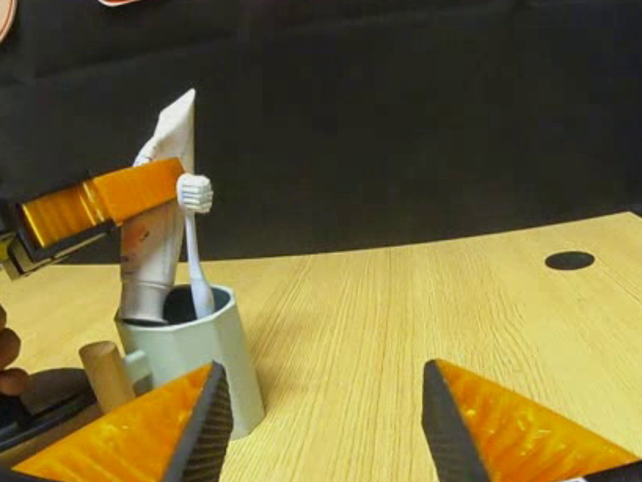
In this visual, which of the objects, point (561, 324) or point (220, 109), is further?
point (220, 109)

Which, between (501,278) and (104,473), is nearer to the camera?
(104,473)

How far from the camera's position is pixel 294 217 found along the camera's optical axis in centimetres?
64.4

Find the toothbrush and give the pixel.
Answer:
(196, 197)

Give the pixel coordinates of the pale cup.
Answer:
(204,357)

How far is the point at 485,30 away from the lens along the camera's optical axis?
1.647 feet

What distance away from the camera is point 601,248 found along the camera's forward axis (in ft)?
1.684

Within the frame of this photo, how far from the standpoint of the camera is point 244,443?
307 mm

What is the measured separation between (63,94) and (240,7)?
11.36 inches

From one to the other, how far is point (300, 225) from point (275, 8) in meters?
0.299

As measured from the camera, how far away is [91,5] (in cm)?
55.7

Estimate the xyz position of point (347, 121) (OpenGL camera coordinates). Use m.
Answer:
(0.032, 0.155, -0.576)

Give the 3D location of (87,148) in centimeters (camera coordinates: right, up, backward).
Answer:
(-32.2, 14.0, -65.1)

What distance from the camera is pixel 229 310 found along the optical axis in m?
0.299

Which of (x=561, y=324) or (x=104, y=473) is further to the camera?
(x=561, y=324)

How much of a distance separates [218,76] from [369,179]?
0.746 ft

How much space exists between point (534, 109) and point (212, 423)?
21.03 inches

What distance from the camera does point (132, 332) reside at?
0.280m

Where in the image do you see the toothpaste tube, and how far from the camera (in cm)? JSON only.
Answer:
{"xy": [149, 266], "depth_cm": 28.4}

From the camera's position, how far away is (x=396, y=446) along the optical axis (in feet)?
0.947

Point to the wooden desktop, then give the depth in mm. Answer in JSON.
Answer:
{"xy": [595, 361], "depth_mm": 326}
